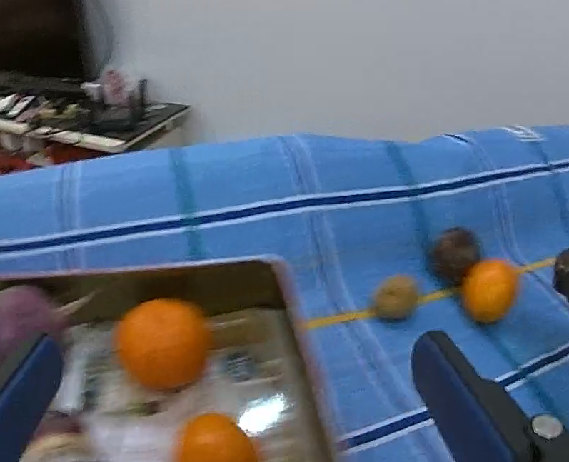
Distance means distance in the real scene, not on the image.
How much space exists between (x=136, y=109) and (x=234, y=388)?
132.2 cm

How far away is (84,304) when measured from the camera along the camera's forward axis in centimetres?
22.0

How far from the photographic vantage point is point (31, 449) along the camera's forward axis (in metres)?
0.134

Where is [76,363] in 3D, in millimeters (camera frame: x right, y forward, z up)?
(-111, 210, -73)

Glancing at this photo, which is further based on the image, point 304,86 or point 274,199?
point 304,86

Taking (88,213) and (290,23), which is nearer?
(88,213)

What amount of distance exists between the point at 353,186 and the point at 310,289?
7.7 cm

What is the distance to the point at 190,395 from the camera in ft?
0.677

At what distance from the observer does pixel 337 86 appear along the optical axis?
128.4 cm

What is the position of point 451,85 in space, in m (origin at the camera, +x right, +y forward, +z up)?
(0.492, 1.151, 0.412)

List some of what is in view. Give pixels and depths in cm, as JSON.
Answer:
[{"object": "purple turnip", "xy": [13, 314], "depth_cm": 17.6}, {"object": "pink-rimmed tin", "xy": [324, 446], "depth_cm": 16.0}]

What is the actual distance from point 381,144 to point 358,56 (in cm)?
100.9

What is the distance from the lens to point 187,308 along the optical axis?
21.2 cm

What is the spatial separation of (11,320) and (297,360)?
5.64 inches

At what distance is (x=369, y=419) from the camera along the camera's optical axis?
20.1 cm

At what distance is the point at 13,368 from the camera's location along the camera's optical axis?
0.081 m

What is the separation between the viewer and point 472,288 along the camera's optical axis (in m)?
0.251

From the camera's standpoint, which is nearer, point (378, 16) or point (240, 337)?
point (240, 337)
